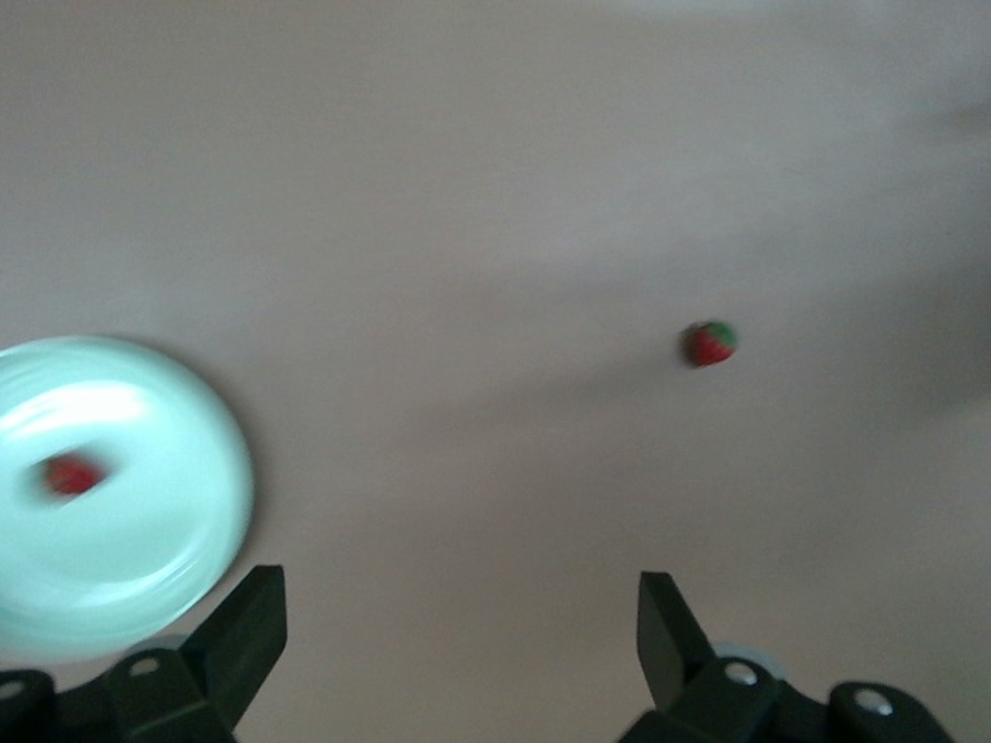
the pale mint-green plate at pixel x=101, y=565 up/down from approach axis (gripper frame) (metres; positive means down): 0.081
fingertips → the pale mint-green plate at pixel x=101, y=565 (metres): 0.346
